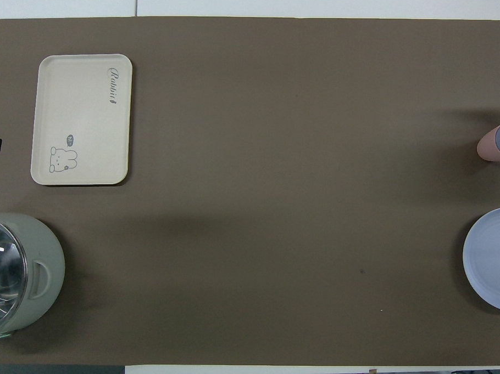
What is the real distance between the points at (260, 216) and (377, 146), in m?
0.312
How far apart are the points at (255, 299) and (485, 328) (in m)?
0.507
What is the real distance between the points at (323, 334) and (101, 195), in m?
0.581
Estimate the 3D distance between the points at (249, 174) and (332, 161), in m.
0.192
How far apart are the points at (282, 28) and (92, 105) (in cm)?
47.9
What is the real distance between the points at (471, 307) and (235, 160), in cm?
61.4
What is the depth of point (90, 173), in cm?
85.1
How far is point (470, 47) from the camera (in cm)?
89.2
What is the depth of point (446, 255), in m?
0.838
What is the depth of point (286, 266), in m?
0.839
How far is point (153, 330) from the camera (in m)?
0.818
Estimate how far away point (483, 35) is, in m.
0.891
